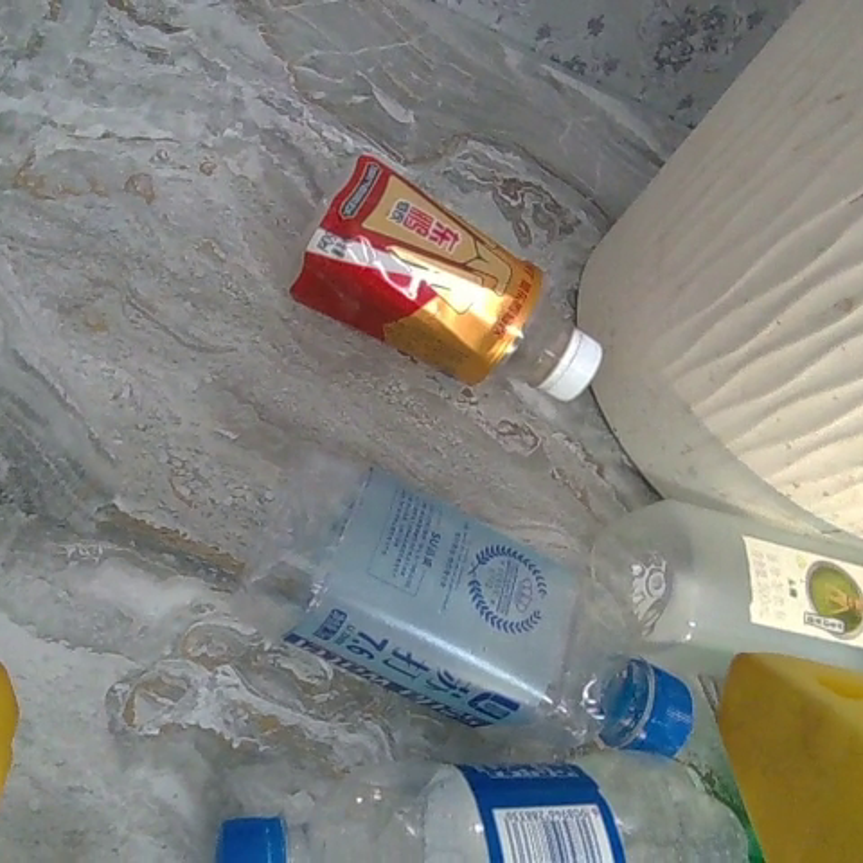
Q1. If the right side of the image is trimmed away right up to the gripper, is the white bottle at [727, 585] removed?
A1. Yes

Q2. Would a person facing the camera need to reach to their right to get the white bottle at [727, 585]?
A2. No

